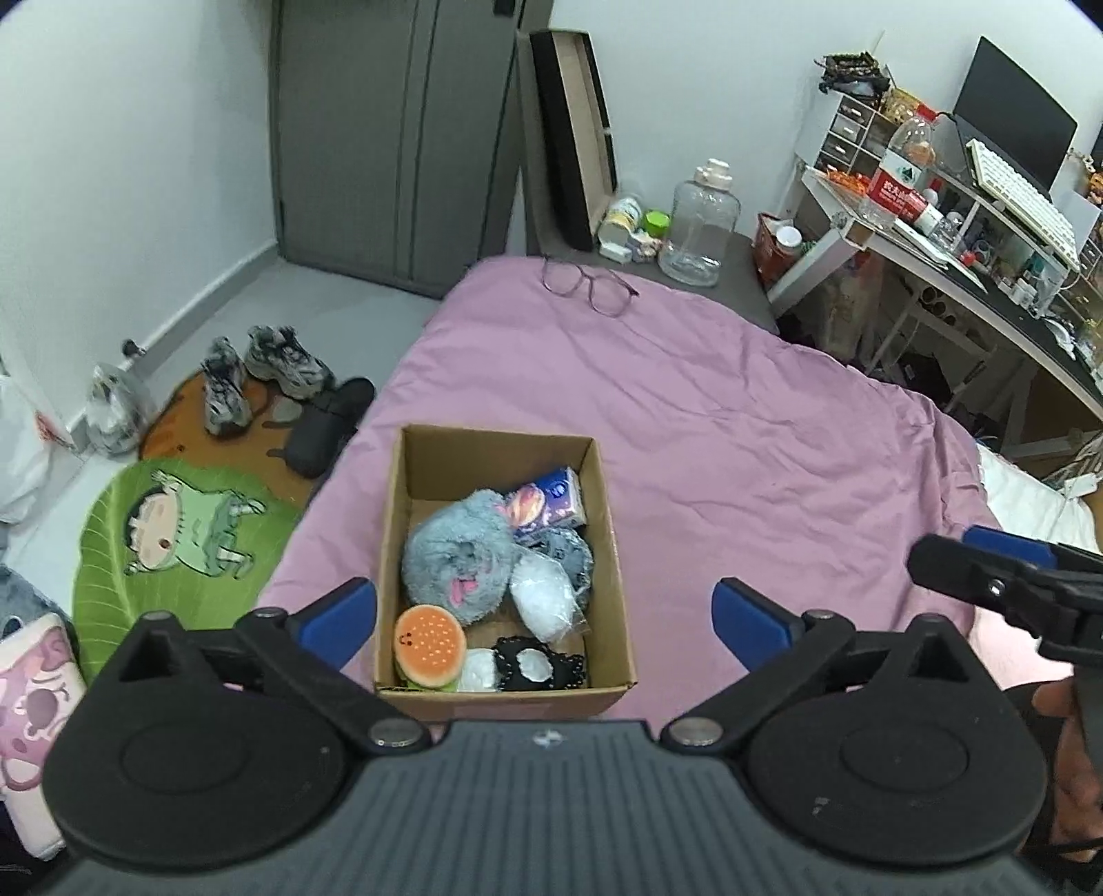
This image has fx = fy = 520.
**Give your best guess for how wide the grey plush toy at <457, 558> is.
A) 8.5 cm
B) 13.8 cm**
A) 8.5 cm

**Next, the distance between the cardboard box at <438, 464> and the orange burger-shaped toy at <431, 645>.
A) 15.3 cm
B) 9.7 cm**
A) 15.3 cm

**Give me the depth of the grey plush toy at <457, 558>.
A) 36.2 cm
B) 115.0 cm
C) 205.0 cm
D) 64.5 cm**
A) 36.2 cm

